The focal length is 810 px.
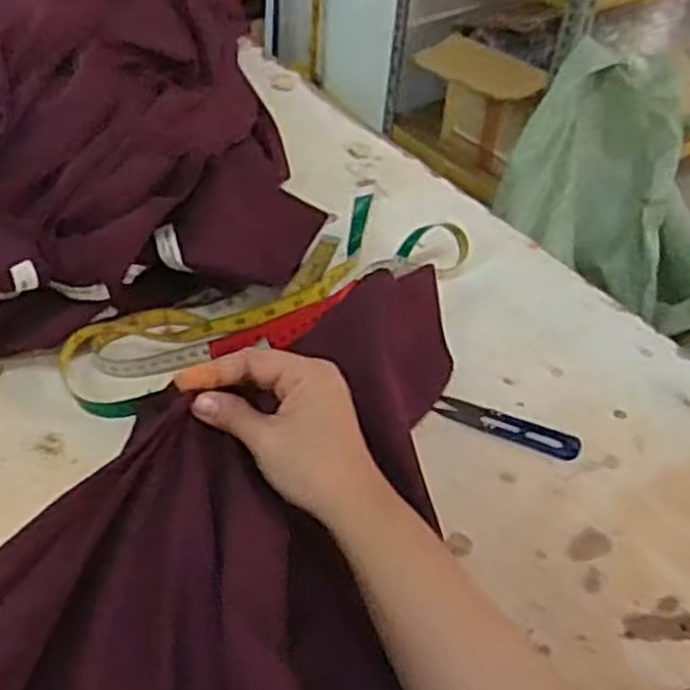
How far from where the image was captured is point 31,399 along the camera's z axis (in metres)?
0.572

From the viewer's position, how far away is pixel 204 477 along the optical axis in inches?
15.66

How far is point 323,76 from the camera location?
227.7cm

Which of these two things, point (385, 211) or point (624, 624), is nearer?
point (624, 624)

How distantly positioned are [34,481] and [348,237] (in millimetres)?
354

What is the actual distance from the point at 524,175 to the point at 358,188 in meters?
0.266

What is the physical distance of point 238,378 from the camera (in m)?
0.425

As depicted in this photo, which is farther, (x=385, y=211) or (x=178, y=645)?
(x=385, y=211)

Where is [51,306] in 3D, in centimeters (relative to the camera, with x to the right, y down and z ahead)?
(-21.1, -2.7, 58.1)

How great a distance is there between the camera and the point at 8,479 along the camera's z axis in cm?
52.3

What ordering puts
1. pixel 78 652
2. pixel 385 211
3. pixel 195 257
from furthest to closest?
pixel 385 211 > pixel 195 257 > pixel 78 652

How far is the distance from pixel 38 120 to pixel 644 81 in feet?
2.426

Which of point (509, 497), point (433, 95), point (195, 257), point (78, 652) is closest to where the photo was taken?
point (78, 652)

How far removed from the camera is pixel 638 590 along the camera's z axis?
0.484m

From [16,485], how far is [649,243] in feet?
2.628

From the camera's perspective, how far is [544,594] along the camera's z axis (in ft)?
1.571

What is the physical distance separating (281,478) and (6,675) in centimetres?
15.8

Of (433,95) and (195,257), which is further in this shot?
(433,95)

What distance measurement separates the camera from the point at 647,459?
1.862 feet

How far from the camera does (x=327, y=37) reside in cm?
220.7

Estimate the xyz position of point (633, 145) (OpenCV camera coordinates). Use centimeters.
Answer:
(35.0, -23.7, 104.5)

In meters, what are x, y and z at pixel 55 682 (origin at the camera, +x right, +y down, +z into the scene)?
(-0.125, 0.145, 0.328)

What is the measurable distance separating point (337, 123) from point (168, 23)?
7.62 inches
